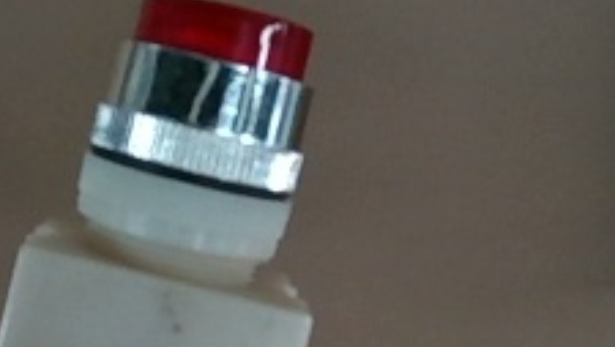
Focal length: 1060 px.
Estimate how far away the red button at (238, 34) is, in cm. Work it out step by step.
Real size ≈ 2.3 cm
Endpoints: (140, 11), (308, 52)
Size in the image = √((308 − 140)² + (52 − 11)²) = 173 px
Depth = focal length × real size ÷ size in the image = 1060 × 2.3 ÷ 173 = 14.1 cm
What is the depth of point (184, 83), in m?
0.138
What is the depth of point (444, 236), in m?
0.423
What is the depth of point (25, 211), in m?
0.442
